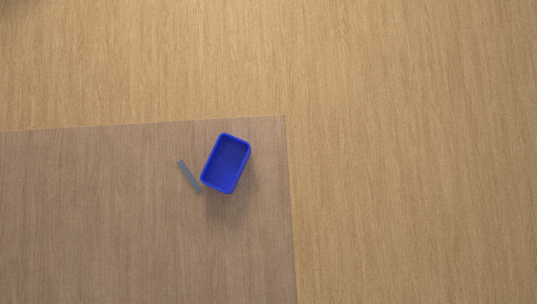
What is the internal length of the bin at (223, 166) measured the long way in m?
0.13
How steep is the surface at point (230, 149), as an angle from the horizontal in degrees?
0
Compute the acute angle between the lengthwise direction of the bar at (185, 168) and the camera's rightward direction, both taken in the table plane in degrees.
55
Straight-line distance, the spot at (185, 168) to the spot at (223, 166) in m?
0.10
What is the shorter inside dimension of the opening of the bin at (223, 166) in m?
0.08
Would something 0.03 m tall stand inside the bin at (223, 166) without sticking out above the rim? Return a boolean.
true
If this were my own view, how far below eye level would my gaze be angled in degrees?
80
